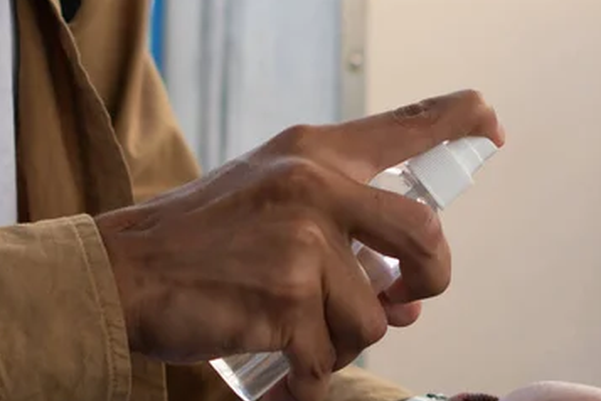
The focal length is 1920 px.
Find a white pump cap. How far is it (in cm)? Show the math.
Pixel: (452, 167)
Opposite edges: (421, 184), (492, 142)
Apparent span = √((492 − 421)² + (184 − 142)²) = 82 px
True span ≈ 3.6 cm
Distance from the camera = focal length × true span / apparent span = 1920 × 3.6 / 82 = 84.3 cm
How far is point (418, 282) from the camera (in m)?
0.81
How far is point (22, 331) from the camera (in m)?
0.79
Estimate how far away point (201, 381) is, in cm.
110.2
